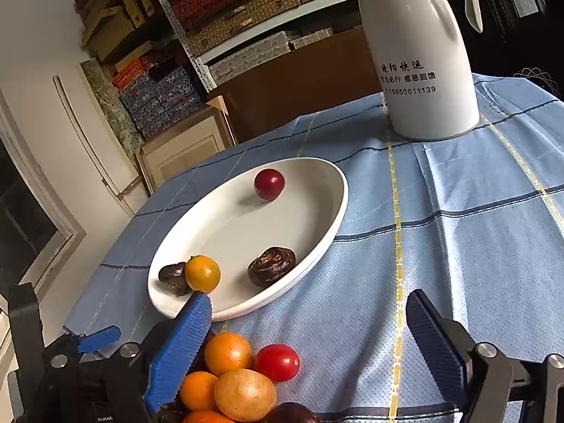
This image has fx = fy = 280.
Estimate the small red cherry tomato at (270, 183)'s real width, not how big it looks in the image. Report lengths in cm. Something like 3.9 centimetres.
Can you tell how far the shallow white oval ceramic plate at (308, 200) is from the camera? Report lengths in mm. Maybe 333 millimetres.
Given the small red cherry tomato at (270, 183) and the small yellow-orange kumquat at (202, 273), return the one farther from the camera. The small red cherry tomato, I'd say.
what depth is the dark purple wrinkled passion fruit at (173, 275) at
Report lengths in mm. Looks like 261 millimetres.
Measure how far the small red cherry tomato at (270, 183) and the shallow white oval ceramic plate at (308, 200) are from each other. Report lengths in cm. Close to 5.6 centimetres.
